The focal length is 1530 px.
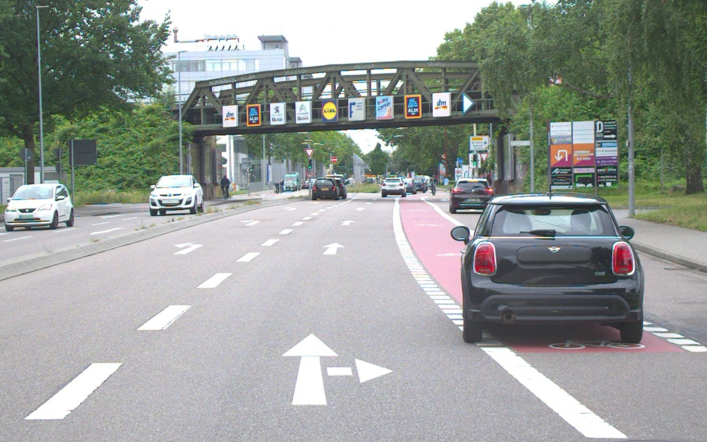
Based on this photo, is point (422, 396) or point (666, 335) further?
point (666, 335)

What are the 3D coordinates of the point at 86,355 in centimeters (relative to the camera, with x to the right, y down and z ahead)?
(-230, 116, 1319)

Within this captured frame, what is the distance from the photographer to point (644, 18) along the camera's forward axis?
138 feet

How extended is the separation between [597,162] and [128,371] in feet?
219

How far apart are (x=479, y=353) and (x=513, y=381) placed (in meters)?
1.98

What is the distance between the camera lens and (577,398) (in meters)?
10.9

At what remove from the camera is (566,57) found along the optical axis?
61.1m

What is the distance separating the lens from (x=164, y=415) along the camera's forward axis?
32.6ft

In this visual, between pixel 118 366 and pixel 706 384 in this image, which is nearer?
pixel 706 384

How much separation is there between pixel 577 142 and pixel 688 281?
2172 inches

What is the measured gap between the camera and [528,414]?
33.2ft

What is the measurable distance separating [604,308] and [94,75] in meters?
68.2

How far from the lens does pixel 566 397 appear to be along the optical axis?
35.7 ft

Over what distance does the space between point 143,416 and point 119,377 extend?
208 centimetres

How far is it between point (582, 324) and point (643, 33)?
29.6 metres

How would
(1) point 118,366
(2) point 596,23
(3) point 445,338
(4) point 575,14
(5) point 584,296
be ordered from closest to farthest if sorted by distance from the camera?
(1) point 118,366 < (5) point 584,296 < (3) point 445,338 < (2) point 596,23 < (4) point 575,14

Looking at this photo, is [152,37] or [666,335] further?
[152,37]

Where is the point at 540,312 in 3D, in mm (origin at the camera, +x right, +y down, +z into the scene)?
(1640, 800, 13500)

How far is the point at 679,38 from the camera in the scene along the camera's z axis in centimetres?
4527

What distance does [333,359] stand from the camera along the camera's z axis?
1316cm

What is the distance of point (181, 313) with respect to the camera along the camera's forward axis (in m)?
17.2

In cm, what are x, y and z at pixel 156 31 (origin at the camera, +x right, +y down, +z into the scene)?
(-1016, -967, 7842)

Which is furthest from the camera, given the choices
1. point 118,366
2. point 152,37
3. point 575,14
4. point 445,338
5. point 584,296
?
point 152,37
